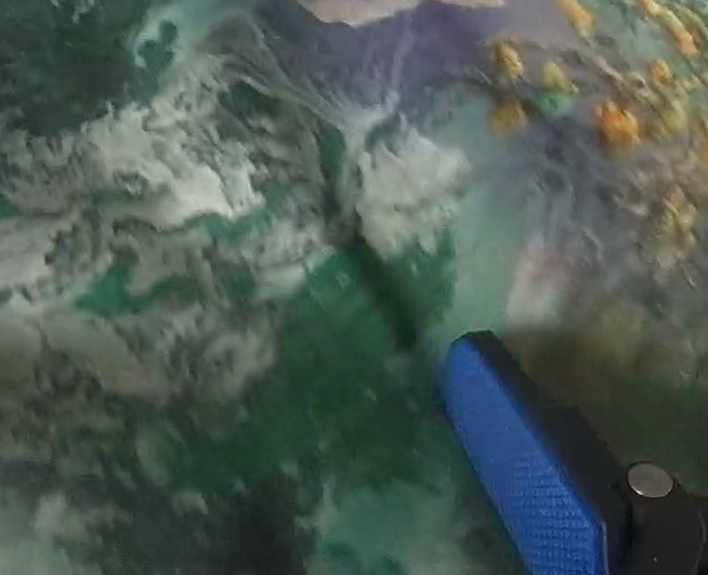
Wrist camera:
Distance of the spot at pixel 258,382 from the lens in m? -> 0.110
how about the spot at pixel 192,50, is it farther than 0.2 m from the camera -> No.
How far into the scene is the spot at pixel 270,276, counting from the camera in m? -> 0.119
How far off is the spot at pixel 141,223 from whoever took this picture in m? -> 0.119
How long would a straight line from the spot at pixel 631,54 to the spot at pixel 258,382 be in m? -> 0.129
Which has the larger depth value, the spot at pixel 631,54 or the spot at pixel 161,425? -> spot at pixel 631,54
